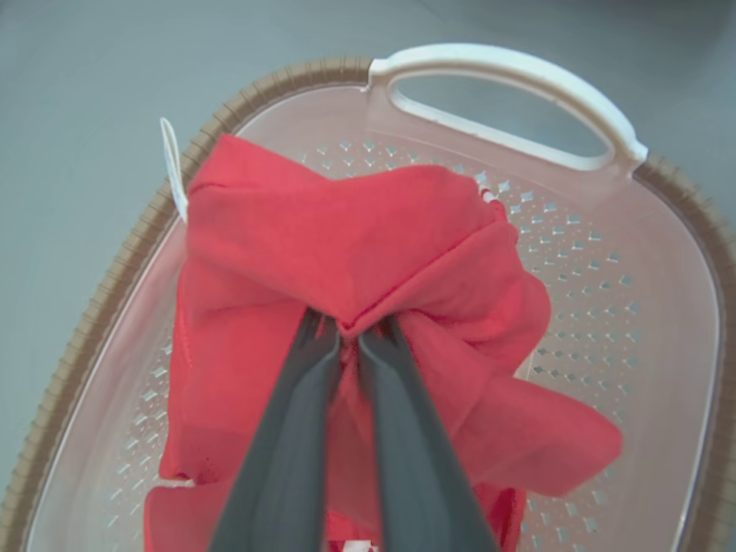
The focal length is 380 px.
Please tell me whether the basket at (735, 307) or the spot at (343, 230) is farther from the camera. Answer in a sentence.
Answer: Measured from the camera, the farther of the basket at (735, 307) and the spot at (343, 230) is the basket.
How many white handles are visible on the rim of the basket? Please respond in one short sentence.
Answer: One white handle is visible on the rim.
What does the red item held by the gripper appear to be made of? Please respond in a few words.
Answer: Soft woven or knitted fabric
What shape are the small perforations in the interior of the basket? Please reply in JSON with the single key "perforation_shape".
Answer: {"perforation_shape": "diamond"}
